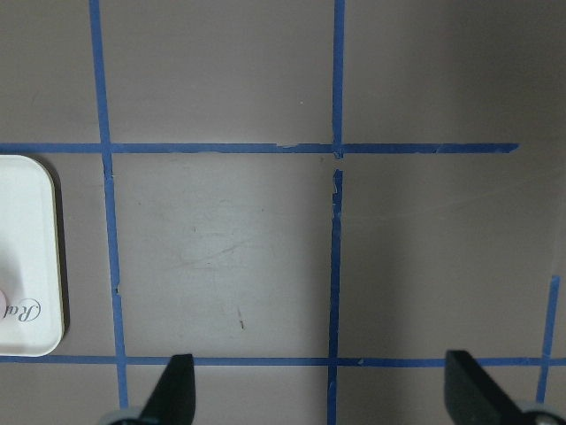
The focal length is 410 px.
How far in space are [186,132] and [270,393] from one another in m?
0.31

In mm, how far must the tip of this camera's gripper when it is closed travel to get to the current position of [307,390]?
348

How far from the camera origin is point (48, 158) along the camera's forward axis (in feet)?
1.41

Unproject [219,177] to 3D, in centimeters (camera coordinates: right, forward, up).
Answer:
(-6.9, 43.1, 3.8)

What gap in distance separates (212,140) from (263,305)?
0.19m

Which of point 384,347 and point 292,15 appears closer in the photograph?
point 292,15

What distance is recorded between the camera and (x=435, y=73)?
1.345 ft

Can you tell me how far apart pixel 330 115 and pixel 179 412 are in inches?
13.50

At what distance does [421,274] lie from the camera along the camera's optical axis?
448mm

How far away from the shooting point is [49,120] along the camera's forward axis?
1.386 ft

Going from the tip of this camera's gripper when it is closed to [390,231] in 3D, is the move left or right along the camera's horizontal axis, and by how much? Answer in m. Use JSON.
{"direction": "right", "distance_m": 0.100}

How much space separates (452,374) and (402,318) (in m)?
0.33

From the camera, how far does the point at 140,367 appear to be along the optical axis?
47.2cm

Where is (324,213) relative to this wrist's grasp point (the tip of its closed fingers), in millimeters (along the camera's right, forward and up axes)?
(29, 277, 58)

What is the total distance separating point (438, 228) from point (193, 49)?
314 mm

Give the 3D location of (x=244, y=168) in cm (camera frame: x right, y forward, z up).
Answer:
(-4.3, 42.9, 4.8)

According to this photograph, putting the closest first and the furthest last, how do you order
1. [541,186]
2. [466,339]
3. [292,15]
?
[292,15], [541,186], [466,339]

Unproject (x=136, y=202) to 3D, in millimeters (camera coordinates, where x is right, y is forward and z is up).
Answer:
(-159, 437, 13)

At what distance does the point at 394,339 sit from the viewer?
0.46 metres

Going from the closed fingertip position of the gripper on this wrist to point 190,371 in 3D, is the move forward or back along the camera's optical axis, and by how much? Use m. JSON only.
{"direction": "back", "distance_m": 0.020}

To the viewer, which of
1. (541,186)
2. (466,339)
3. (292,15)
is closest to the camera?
(292,15)

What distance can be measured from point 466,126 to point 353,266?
186 mm

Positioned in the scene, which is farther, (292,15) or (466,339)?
(466,339)

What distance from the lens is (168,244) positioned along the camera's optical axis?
1.461ft

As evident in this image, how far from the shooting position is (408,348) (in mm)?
464

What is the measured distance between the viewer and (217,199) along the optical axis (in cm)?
43.6

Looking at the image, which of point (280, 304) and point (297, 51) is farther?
point (280, 304)
